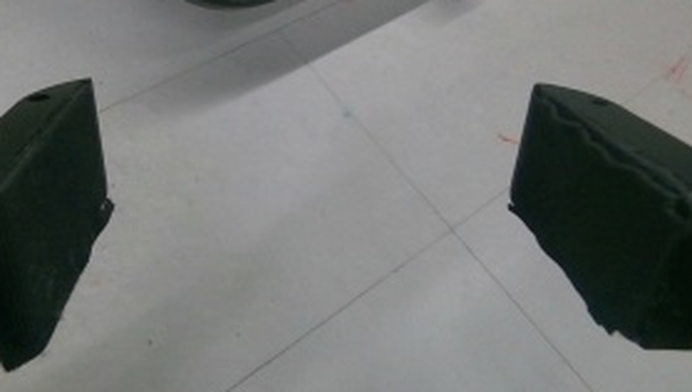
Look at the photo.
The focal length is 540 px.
What depth would a depth sensor at the camera report for pixel (646,38)? A rough figure will do.
Answer: 22cm
So how far is pixel (147,60) from pixel (623,18)? A rough figure will do.
Answer: 19cm
Of pixel (286,197) and pixel (6,135), is the latter farther from the camera? (Y/N)
Answer: N
I need the actual distance from pixel (400,351) to pixel (286,197), not the on-screen one. A rough figure will do.
Answer: 5cm
Guess how far pixel (400,351) is from the lens. A rough figure will do.
Answer: 15cm
how far away is pixel (147,60) from the camera in this shot
A rough figure will do.
Answer: 18cm
